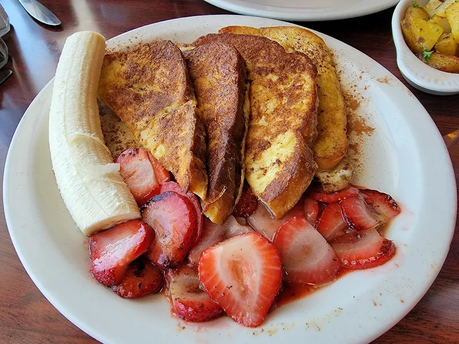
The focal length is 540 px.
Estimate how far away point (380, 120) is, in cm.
34.1
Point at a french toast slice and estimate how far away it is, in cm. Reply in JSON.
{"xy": [276, 120], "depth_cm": 32.1}
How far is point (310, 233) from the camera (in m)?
0.283
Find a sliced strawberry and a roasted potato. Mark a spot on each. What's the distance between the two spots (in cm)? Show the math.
Sliced strawberry: pixel (242, 277), depth ~ 26.5 cm
Roasted potato: pixel (420, 32), depth ~ 36.7 cm
Offset across the image ~ 19.2 cm
Depth offset = 36.7 - 26.5 = 10.2 cm
Total distance = sqrt(offset across the image**2 + depth offset**2) = sqrt(19.2**2 + 10.2**2) = 21.7 cm
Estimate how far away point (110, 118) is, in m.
0.347
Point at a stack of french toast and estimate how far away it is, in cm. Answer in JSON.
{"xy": [234, 112], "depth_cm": 31.1}
